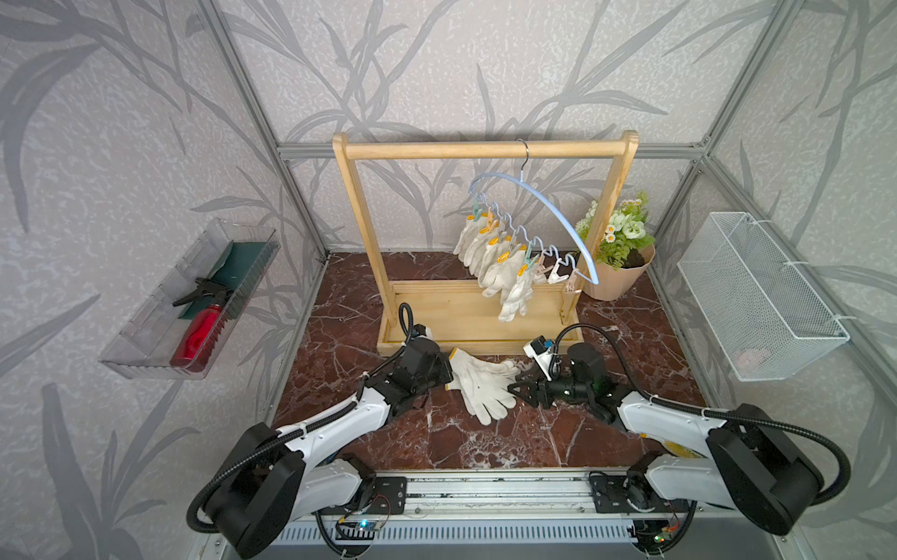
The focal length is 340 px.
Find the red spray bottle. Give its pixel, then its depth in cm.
(194, 349), 57.1 cm
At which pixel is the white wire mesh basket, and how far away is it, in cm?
(772, 326), 62.9 cm
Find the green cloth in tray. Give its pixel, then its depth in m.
(234, 271), 0.738 m
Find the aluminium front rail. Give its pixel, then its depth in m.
(454, 517), 0.730 m
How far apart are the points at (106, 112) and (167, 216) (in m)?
0.18
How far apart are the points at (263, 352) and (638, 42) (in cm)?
120.7
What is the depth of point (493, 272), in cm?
88.9
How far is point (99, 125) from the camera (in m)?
0.52
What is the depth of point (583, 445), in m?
0.82
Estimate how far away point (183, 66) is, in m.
0.68
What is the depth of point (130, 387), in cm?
57.4
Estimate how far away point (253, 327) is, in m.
0.90
